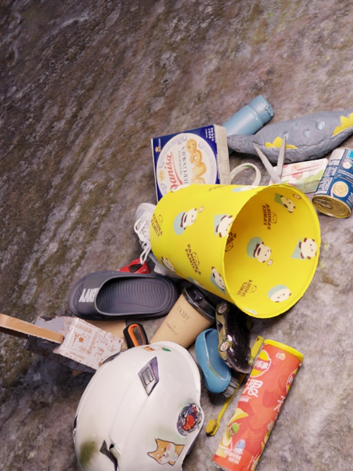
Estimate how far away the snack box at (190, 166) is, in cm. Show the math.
Opposite edges: (154, 169), (228, 152)
Real span across the view ≈ 16.8 cm
Span in pixels = sqrt((228 - 154)^2 + (169 - 152)^2) = 76 px
Focal length ≈ 600 px
Distance = focal length * real span / span in pixels = 600 * 16.8 / 76 = 132.6 cm
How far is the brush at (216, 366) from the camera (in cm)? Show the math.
Opposite edges: (200, 333), (230, 397)
Real span across the view ≈ 12.4 cm
Span in pixels = sqrt((230 - 200)^2 + (397 - 333)^2) = 71 px
Distance = focal length * real span / span in pixels = 600 * 12.4 / 71 = 104.8 cm
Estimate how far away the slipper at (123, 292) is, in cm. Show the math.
Opposite edges: (69, 295), (179, 295)
Real span across the view ≈ 23.1 cm
Span in pixels = 179 - 69 = 110 px
Distance = focal length * real span / span in pixels = 600 * 23.1 / 110 = 126.0 cm
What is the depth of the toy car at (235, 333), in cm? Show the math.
Opposite edges: (231, 303), (235, 371)
Real span across the view ≈ 11.9 cm
Span in pixels = sqrt((235 - 231)^2 + (371 - 303)^2) = 68 px
Distance = focal length * real span / span in pixels = 600 * 11.9 / 68 = 105.0 cm
